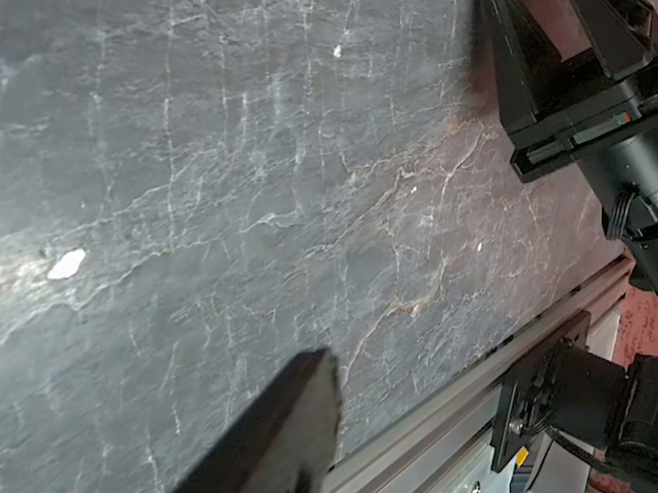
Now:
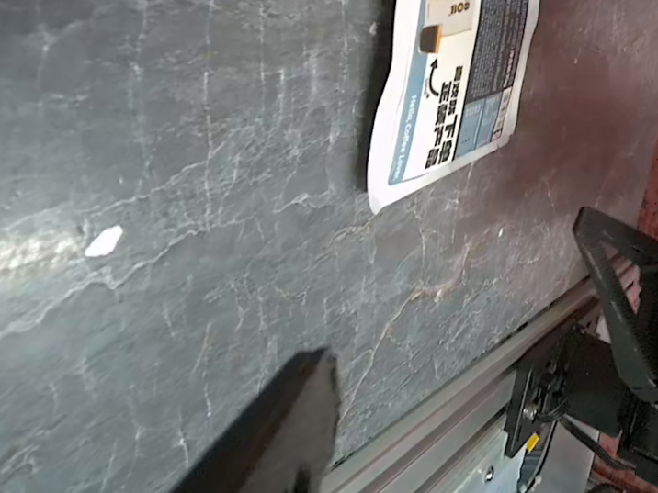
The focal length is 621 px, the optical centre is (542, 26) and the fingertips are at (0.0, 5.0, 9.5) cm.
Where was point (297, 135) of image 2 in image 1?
[261, 157]
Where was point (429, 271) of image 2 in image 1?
[404, 286]
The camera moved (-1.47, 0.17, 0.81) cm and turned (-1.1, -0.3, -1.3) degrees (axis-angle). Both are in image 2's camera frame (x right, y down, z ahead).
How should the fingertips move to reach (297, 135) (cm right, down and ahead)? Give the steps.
Match in image 1: (261, 157)
Lens distortion: small
Without the rotation = (261, 157) rotated by (1.1, 0.3, 1.3) degrees = (263, 138)
Parallax in x = 263 - 297 = -34 px
Pixels from centre = 263 - 542 = -279 px
Depth = (focal length × move right - pixels from centre × move ahead) / parallax = (621 × (-1.47) - (-279) × 0.81) / (-34) = (-912.87 - (-225.99)) / (-34) = -686.88 / (-34) = 20.2 cm
Right of the camera ≈ -8.0 cm
Down from the camera ≈ 3.3 cm
From the fingertips = (right, down, depth) - fingertips = (-8.0, 3.3, 20.2) - (0.0, 5.0, 9.5) = (-8.0, -1.7, 10.7) cm
Between the fingers? no
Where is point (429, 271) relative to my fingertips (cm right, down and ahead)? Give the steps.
Match in image 1: (404, 286)
Lens distortion: small
Without the rotation = (404, 286) rotated by (1.1, 0.3, 1.3) degrees = (403, 269)
Parallax in x = 403 - 429 = -26 px
Pixels from centre = 403 - 542 = -139 px
Depth = (focal length × move right - pixels from centre × move ahead) / parallax = (621 × (-1.47) - (-139) × 0.81) / (-26) = (-912.87 - (-112.59)) / (-26) = -800.28 / (-26) = 30.8 cm
Right of the camera ≈ -5.6 cm
Down from the camera ≈ 11.4 cm
From the fingertips = (right, down, depth) - fingertips = (-5.6, 11.4, 30.8) - (0.0, 5.0, 9.5) = (-5.6, 6.4, 21.3) cm
Between the fingers? no
